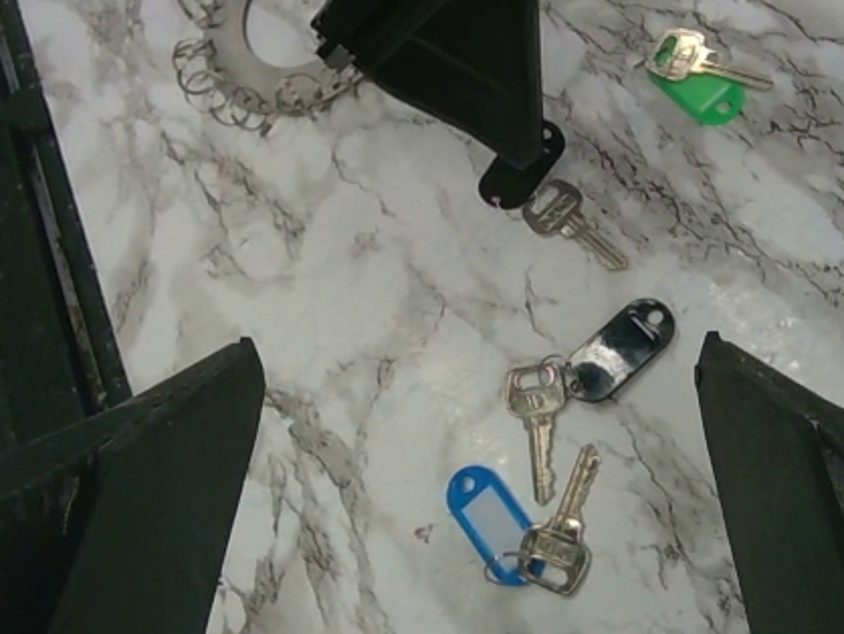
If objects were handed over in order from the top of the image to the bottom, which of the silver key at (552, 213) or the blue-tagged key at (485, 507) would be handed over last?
the blue-tagged key
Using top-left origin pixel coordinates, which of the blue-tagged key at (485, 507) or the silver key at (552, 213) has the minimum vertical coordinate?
the silver key
